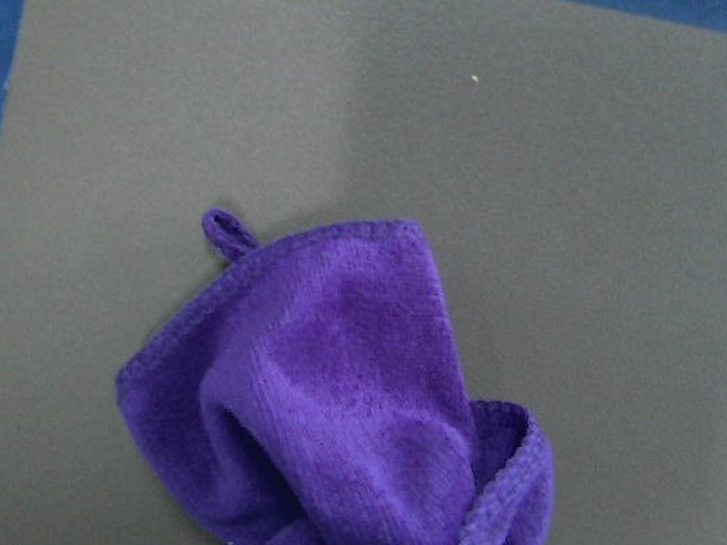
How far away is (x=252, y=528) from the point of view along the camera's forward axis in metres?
0.15

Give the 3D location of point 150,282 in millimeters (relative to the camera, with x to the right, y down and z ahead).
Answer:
(-56, 3, 169)

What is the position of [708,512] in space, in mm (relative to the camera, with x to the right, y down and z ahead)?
(93, 65, 177)

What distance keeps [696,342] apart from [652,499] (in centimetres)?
4.4

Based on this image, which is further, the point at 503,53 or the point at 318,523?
the point at 503,53

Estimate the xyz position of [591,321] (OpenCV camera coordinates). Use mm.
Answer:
(61, 13, 175)

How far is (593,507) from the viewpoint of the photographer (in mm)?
176

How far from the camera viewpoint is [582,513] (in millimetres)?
176

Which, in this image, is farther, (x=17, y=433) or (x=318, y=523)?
(x=17, y=433)

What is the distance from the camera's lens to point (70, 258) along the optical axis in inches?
6.63

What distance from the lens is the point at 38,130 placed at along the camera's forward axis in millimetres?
168

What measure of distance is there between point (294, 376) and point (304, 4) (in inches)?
3.80

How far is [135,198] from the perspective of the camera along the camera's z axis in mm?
169

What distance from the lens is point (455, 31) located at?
0.17 metres

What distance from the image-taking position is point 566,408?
175mm

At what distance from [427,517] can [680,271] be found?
97 mm

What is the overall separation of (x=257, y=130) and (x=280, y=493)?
92 millimetres

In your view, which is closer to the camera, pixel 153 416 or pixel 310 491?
pixel 310 491

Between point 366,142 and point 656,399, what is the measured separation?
0.10 meters

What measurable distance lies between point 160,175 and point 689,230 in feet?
0.46

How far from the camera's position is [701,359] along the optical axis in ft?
0.58
